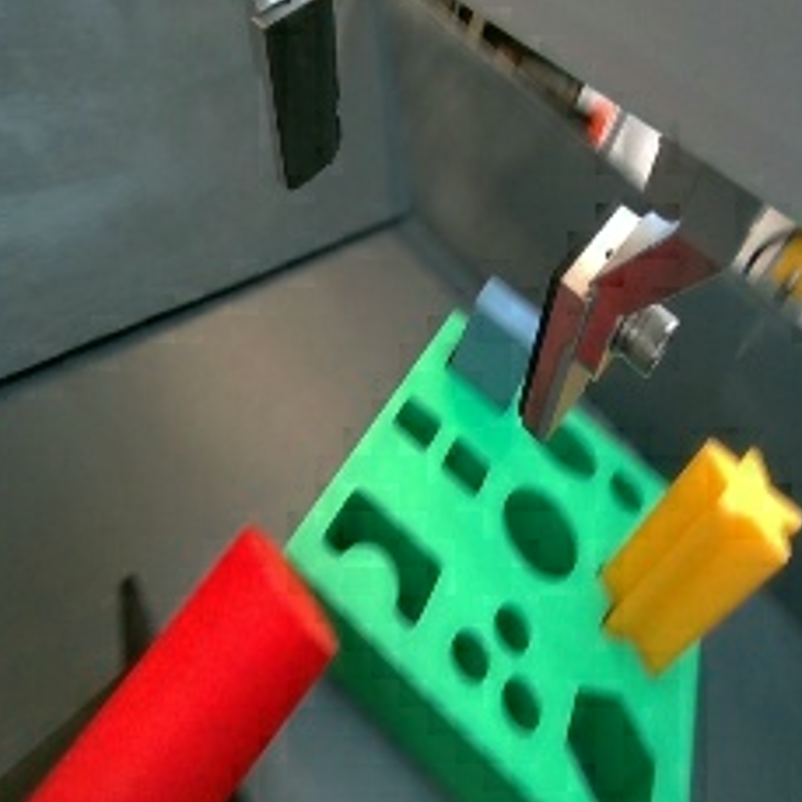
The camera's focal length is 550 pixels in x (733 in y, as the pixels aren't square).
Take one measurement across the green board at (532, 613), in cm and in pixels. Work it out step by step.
Real size ~ 24.7 cm
Edges: (422, 757), (646, 466)
Size in the image = sqrt((646 - 422)**2 + (757 - 466)**2) = 367 px
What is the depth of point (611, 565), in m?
0.342
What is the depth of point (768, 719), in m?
0.394
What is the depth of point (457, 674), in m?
0.281
